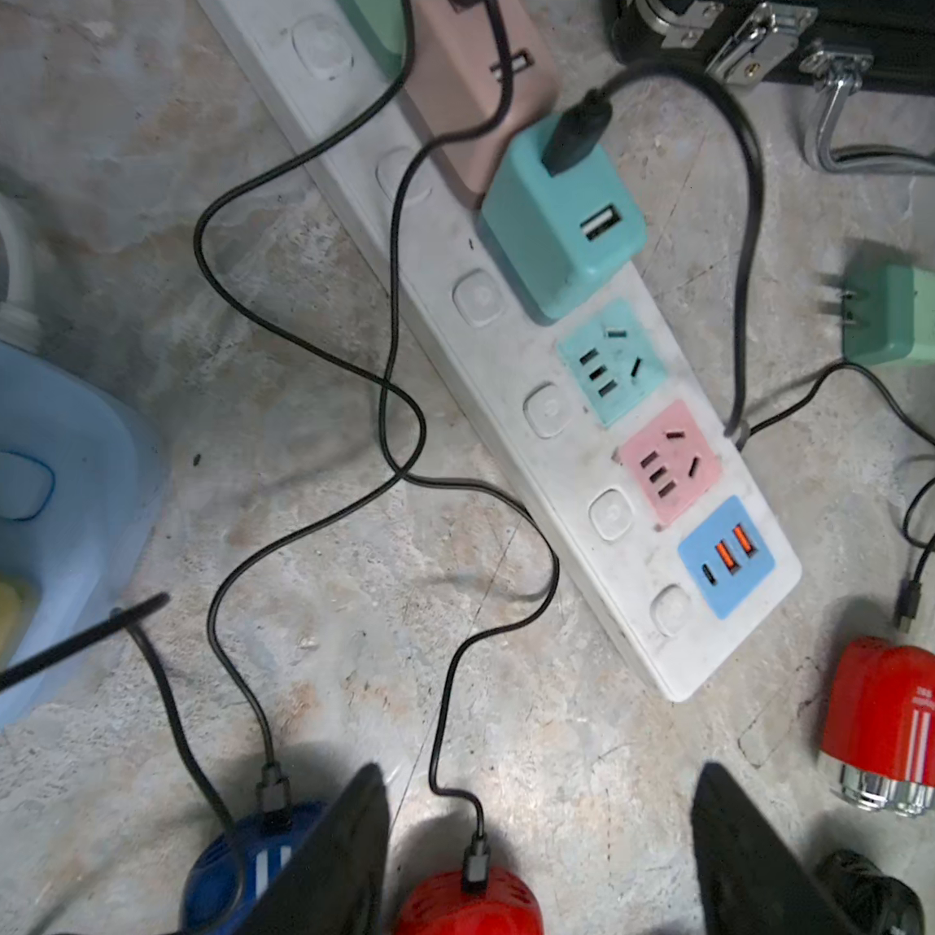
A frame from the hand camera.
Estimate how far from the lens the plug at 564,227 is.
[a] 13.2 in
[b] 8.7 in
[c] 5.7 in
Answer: [c] 5.7 in
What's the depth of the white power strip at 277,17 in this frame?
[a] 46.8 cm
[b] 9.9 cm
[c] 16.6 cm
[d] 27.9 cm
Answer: [c] 16.6 cm
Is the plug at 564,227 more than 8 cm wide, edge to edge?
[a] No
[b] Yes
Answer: [a] No
